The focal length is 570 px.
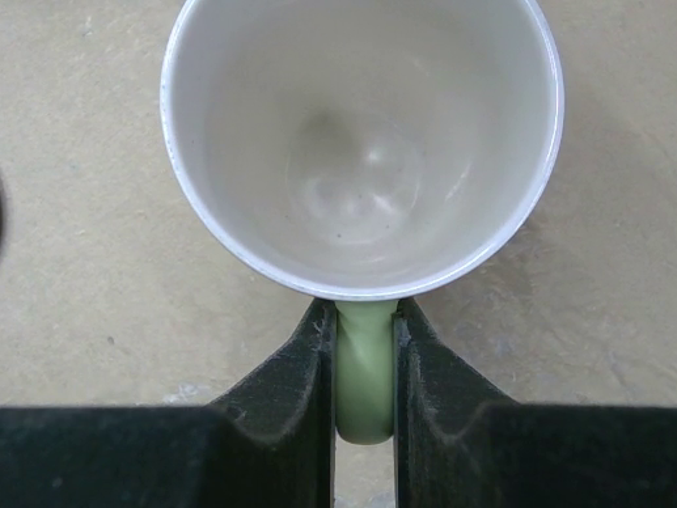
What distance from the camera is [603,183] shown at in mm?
234

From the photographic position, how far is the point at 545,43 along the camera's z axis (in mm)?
112

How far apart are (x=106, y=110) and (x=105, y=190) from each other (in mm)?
33

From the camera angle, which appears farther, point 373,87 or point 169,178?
point 169,178

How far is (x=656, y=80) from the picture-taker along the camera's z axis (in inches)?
9.29

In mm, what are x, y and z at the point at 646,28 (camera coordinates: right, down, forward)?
(134, -98, 237)

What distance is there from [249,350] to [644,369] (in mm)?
165

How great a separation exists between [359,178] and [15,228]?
14.7 centimetres

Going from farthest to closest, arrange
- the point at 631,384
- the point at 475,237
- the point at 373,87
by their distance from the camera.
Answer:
the point at 631,384, the point at 373,87, the point at 475,237

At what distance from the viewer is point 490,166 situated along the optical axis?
5.37 inches

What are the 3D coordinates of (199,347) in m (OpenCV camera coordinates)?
(-0.055, 0.037, 0.231)

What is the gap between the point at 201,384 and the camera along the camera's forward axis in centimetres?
23.1

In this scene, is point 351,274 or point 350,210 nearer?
point 351,274

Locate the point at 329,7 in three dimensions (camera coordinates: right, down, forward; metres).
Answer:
(-0.002, -0.059, 0.134)

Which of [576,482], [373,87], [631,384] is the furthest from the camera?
[631,384]

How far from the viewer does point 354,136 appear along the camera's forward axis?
0.176 meters

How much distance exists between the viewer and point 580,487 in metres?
0.031

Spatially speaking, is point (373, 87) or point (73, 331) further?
point (73, 331)

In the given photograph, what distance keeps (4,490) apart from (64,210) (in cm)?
22.2

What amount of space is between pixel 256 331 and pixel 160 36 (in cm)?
12.8

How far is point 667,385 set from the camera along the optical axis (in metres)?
0.231

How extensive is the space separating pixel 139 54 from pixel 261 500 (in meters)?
0.224

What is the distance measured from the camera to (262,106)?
0.147 metres
